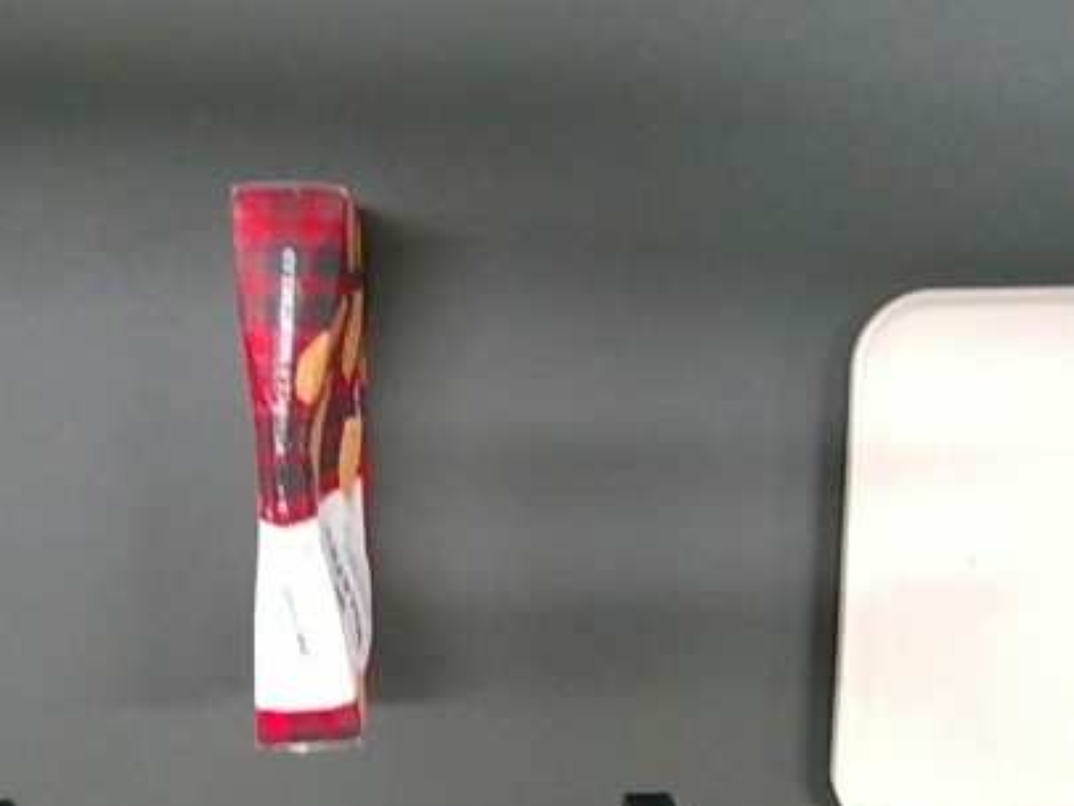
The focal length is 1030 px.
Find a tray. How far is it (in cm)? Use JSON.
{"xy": [1046, 558], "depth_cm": 49.2}
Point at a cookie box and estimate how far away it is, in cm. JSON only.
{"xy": [308, 505], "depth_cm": 37.5}
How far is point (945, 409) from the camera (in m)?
0.48
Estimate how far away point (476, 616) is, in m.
0.49
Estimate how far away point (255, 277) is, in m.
0.35
